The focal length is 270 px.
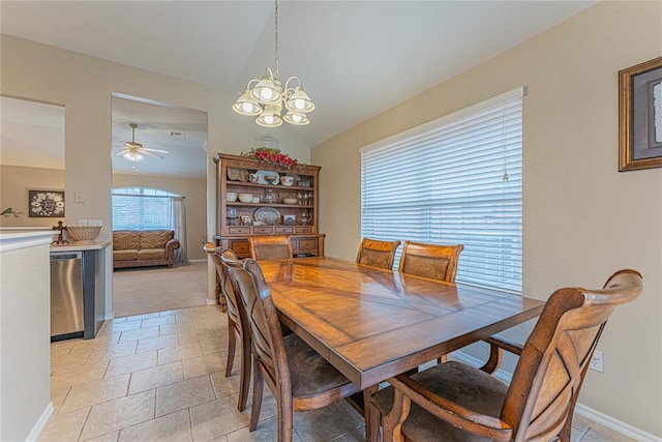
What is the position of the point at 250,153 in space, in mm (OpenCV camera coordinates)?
(-1123, -942, 3725)

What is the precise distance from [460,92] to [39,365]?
3.47 meters

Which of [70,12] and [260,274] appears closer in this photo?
[260,274]

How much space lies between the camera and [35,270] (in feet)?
4.81

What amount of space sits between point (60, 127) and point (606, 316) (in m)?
7.22

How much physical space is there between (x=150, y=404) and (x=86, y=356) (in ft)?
3.70

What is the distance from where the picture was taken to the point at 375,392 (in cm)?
112

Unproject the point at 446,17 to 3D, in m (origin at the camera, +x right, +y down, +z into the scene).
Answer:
(0.84, -1.49, 1.95)

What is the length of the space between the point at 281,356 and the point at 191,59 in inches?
140

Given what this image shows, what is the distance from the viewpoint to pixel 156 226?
24.7 ft

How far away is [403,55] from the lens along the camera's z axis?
2.36 metres

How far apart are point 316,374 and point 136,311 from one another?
11.1ft

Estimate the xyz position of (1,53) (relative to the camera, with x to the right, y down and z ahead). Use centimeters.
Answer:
(-328, -167, 265)

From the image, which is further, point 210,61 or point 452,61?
point 210,61

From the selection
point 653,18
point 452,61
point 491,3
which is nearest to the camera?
point 653,18

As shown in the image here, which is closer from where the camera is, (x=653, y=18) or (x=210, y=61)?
(x=653, y=18)

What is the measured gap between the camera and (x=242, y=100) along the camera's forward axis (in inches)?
74.8

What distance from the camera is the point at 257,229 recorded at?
3846mm

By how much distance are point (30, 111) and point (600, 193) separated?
6784mm

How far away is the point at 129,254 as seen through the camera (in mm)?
6293

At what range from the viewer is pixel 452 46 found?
6.95 ft

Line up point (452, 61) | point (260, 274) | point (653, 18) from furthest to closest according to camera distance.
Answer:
point (452, 61)
point (653, 18)
point (260, 274)

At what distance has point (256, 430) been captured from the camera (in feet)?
4.86
